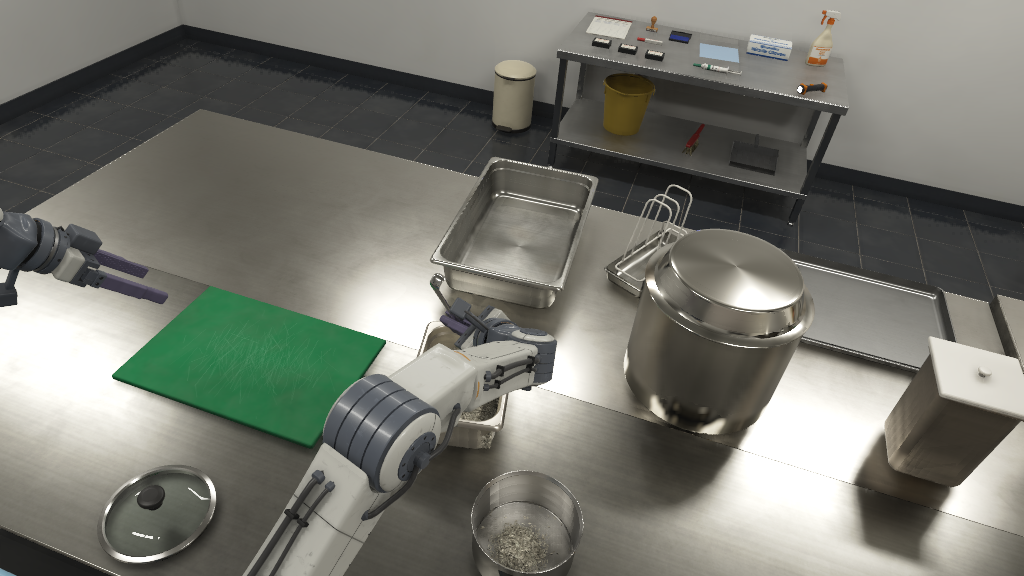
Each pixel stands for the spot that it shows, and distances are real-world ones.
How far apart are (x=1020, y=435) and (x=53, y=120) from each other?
461.0cm

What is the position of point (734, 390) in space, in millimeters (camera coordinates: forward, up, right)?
(1259, -195, 424)

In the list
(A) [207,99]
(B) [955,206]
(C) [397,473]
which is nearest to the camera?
(C) [397,473]

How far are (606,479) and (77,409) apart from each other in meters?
1.01

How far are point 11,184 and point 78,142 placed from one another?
1.513 feet

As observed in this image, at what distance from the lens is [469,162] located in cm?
378.0

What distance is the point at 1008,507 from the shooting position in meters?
1.27

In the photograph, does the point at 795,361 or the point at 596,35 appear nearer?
the point at 795,361

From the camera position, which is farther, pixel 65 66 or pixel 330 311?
pixel 65 66

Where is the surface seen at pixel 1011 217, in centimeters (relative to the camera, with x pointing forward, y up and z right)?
(371.4, 39.6, 280.9)

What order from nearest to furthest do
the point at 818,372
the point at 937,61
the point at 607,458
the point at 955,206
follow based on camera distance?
1. the point at 607,458
2. the point at 818,372
3. the point at 937,61
4. the point at 955,206

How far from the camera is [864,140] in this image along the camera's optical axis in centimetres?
372.7

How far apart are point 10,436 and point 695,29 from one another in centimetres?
356.5

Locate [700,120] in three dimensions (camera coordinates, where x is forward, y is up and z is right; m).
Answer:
(3.964, 1.006, 1.132)

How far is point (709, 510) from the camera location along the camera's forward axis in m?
1.19

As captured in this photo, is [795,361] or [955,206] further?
[955,206]

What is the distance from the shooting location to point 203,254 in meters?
1.67

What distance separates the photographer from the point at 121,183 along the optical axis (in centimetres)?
188.3

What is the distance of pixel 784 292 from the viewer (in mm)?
1216

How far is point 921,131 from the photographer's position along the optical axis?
3.60 m

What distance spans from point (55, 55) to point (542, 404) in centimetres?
412.7

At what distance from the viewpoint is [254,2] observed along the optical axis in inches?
176.29

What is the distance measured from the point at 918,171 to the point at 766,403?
310.4 cm
